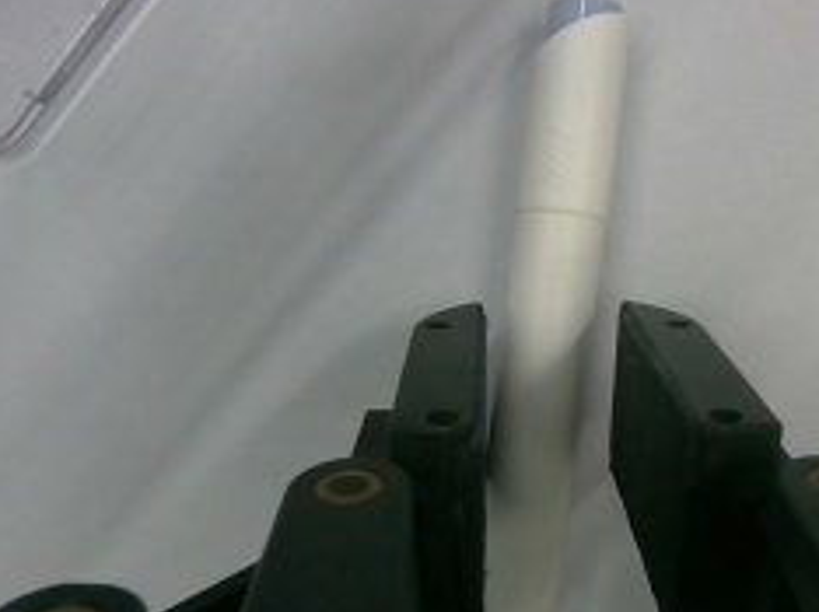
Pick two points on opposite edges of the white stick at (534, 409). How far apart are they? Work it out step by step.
True span ≈ 1.0 cm
Opposite edges: (500, 405), (576, 415)
Apparent span = √((576 − 500)² + (415 − 405)²) = 77 px
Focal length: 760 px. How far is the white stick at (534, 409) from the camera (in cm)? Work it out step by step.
Depth = focal length × true span / apparent span = 760 × 1.0 / 77 = 9.9 cm
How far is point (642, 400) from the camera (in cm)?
9.1
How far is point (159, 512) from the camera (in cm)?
12.1
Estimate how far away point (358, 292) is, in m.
0.116
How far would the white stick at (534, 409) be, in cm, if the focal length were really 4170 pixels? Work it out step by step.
Depth = focal length × true span / apparent span = 4170 × 1.0 / 77 = 54.2 cm
